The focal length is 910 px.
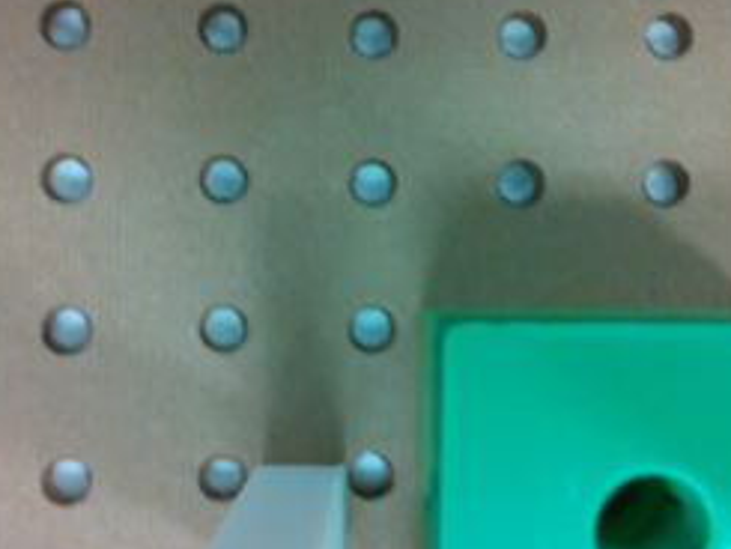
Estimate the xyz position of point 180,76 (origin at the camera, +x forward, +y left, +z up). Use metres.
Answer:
(0.152, 0.031, 0.033)

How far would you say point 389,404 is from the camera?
157 millimetres

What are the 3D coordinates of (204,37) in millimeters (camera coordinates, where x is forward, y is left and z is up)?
(153, 27, 40)

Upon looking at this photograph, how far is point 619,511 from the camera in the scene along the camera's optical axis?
15.3 cm

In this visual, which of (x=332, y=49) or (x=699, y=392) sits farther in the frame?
(x=332, y=49)

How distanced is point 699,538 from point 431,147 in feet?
0.241

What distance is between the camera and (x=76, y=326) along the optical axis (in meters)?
0.155

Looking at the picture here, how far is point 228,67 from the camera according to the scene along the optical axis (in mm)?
153

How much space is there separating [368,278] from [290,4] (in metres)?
0.048

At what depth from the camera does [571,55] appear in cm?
15.5

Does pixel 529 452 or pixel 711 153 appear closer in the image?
pixel 529 452

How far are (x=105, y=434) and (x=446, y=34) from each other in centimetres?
8.8

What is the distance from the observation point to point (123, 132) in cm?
15.3

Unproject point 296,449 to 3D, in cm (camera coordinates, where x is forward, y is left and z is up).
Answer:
(15.7, 1.2, -3.0)

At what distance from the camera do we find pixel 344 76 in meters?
0.154

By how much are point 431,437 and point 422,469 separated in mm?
15

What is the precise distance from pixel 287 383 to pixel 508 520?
46mm

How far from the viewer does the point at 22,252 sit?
153mm

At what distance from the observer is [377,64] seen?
0.154 metres

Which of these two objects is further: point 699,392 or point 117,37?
point 117,37

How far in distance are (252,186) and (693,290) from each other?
78mm
